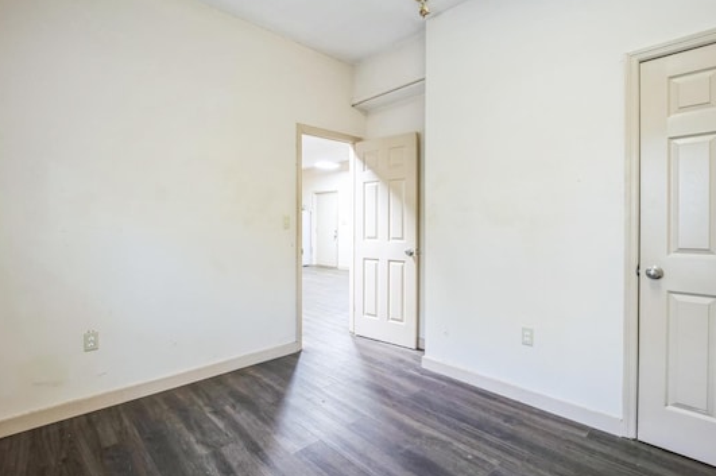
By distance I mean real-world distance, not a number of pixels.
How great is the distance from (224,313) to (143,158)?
1.31 meters

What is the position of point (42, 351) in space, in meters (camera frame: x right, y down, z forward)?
(-1.87, 0.67, 2.09)

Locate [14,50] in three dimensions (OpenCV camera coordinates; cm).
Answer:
(-195, -106, 196)

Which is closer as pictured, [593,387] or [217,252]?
[593,387]

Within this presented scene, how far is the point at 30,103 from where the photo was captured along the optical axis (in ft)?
6.62

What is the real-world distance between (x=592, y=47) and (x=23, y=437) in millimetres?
3930

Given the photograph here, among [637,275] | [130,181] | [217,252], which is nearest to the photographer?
[637,275]

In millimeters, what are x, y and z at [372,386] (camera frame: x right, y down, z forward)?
(103, 1085, 2656)

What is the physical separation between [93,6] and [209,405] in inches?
105

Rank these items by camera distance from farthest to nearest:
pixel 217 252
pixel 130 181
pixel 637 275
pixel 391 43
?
pixel 391 43 > pixel 217 252 > pixel 130 181 > pixel 637 275

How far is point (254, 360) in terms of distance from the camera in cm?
304

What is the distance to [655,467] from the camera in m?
1.80

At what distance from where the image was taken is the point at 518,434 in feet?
6.76

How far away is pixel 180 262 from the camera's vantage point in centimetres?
263

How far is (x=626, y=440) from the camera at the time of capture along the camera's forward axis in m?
2.02

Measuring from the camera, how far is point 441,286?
288 cm

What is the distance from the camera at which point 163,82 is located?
252cm

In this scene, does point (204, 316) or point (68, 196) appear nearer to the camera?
point (68, 196)

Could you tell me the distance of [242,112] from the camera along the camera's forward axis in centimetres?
294

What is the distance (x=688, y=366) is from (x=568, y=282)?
2.15ft

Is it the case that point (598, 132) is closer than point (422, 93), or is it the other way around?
point (598, 132)

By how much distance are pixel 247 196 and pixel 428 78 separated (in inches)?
70.1

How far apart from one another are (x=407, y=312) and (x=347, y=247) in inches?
240
